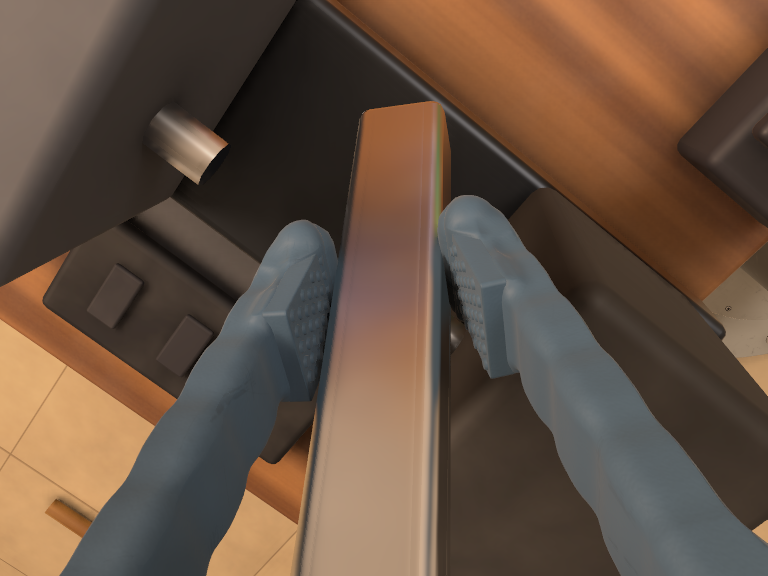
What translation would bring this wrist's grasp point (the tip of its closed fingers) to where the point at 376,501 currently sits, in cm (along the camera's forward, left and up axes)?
(-5.2, 0.4, -4.7)

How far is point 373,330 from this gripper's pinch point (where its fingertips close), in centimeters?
3.0

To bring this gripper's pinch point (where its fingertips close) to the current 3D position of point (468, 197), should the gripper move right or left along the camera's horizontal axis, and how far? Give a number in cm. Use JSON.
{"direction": "right", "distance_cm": 1.9}

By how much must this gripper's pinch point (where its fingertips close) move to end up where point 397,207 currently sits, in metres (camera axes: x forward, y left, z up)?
(0.001, -0.002, 0.016)

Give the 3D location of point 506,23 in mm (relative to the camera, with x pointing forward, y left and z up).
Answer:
(337, -63, 136)

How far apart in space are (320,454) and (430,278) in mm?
51

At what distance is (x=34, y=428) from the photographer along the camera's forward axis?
55.98 inches

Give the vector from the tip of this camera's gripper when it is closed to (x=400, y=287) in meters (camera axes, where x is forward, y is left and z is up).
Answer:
(-0.018, -0.002, -0.006)

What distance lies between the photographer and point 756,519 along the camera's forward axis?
0.670 ft

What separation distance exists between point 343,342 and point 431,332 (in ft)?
0.067

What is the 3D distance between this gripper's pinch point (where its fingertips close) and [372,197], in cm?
2.1

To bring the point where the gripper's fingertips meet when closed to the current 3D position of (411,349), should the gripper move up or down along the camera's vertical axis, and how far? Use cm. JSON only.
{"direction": "down", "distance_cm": 2.0}

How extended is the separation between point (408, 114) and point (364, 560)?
5.33 inches

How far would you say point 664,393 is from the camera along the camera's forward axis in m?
0.193

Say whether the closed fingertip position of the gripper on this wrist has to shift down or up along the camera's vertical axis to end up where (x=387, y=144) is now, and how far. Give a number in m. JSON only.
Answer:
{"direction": "up", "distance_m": 0.037}

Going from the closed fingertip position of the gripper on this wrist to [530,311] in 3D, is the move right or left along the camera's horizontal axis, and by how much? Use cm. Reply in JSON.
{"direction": "right", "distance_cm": 2.6}

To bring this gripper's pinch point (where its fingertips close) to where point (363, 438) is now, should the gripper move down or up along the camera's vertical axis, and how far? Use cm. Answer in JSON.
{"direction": "down", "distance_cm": 3.7}

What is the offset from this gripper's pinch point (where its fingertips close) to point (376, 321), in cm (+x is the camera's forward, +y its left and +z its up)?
(-2.3, 0.4, -1.4)

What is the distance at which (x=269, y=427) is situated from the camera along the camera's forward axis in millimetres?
138

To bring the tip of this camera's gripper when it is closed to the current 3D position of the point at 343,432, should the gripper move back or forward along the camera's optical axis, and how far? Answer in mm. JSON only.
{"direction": "back", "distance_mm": 40}
